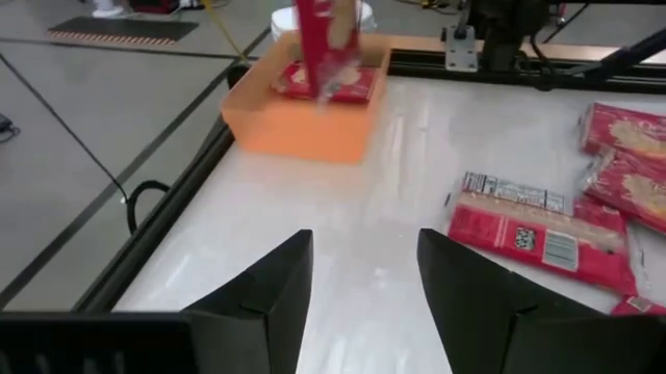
In the image, going from the orange tray at [281, 125] to the popcorn bag at [518, 221], is the direction up or down?
down

In the image, does the gripper appear to the left of the orange tray at [281, 125]? Return a boolean.
false

Which side is the orange tray at [281, 125] on compared to the popcorn bag at [518, 221] in the image, right or left?
left

